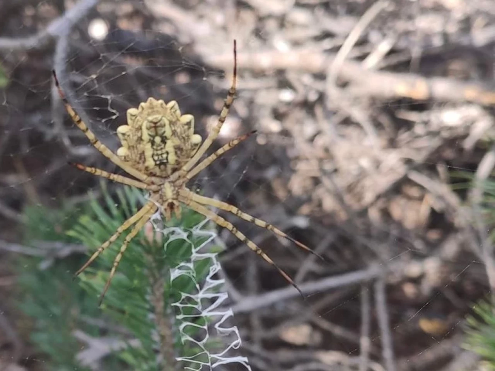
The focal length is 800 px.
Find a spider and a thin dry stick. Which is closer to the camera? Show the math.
Spider: at (168, 169), depth ≈ 15.8 cm
Thin dry stick: at (308, 288), depth ≈ 22.0 cm
Depths: 15.8 < 22.0
Answer: spider
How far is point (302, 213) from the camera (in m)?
0.24
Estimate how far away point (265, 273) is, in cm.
23.3
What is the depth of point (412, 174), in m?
0.23
